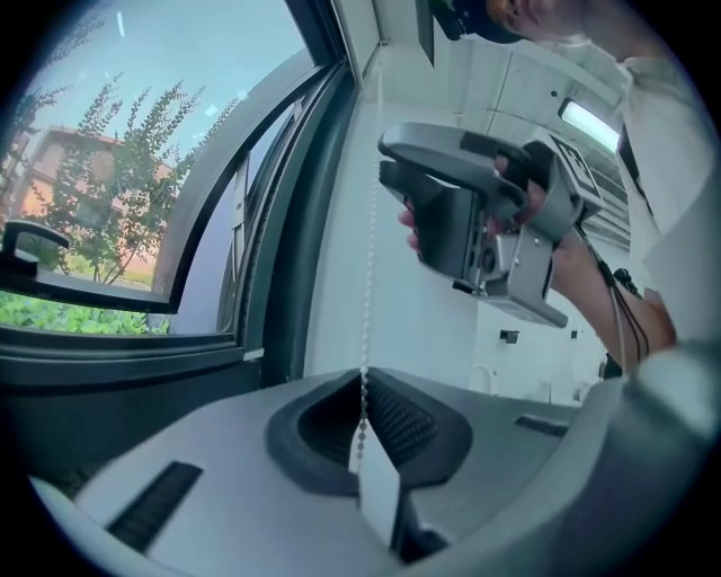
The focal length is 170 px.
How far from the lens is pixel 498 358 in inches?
55.00

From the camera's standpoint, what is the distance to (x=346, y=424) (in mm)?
86

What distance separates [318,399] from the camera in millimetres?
68

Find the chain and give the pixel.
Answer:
[363,389]

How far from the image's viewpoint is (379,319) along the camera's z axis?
0.221 m

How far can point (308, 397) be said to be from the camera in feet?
0.226

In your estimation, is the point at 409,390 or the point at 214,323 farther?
the point at 214,323

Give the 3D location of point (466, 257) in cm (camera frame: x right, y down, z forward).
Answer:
(8.7, -2.5, 12.6)

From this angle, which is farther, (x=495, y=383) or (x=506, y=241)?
(x=495, y=383)

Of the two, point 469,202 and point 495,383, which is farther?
point 495,383

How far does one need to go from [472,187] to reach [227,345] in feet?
0.868

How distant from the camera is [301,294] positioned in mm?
219

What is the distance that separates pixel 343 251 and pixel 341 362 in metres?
0.159

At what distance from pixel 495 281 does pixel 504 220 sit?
1.87 inches

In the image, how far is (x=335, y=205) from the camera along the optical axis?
265 millimetres

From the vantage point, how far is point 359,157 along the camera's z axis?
0.893 feet

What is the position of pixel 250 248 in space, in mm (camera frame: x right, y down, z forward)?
(-135, -47, 183)

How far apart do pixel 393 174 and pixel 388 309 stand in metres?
0.157
